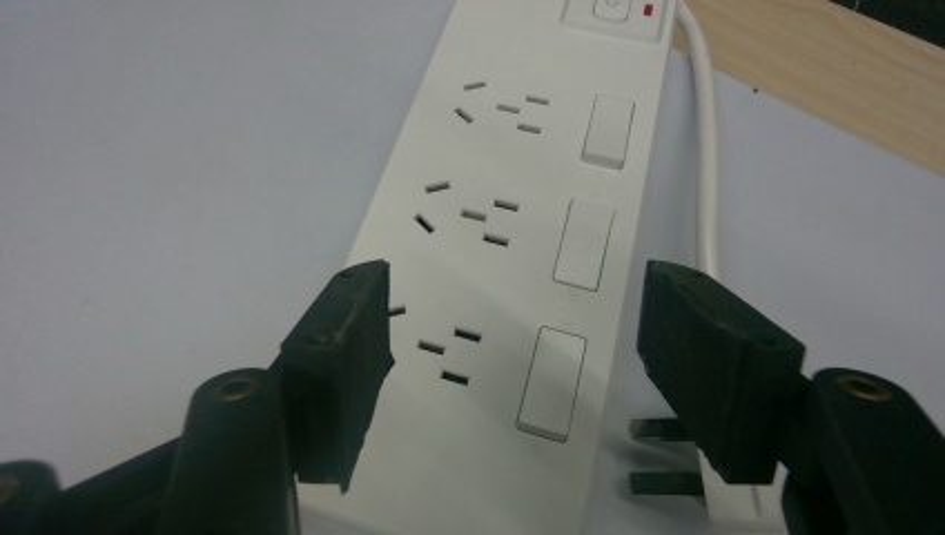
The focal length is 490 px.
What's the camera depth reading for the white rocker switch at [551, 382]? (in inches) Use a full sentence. The distance from the camera to the white rocker switch at [551, 382] is 5.1 inches.
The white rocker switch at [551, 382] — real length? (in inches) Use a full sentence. The length of the white rocker switch at [551, 382] is about 1.1 inches.
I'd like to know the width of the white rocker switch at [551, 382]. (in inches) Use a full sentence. The white rocker switch at [551, 382] has a width of 0.5 inches.
